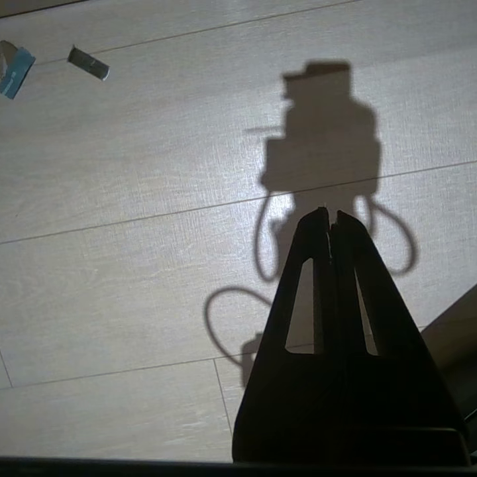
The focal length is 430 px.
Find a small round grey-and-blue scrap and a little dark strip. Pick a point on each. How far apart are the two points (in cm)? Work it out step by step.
Small round grey-and-blue scrap: pixel (2, 66), depth ≈ 49.5 cm
Little dark strip: pixel (89, 63), depth ≈ 49.3 cm
Offset in the image plane ≈ 10.1 cm
Depth offset = 49.5 − 49.3 = 0.2 cm
Total distance = √(offset in the image plane² + depth offset²) = √(10.1² + 0.2²) = 10.1 cm
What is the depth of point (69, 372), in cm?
58.0
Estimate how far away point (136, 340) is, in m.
0.567
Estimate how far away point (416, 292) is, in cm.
54.3
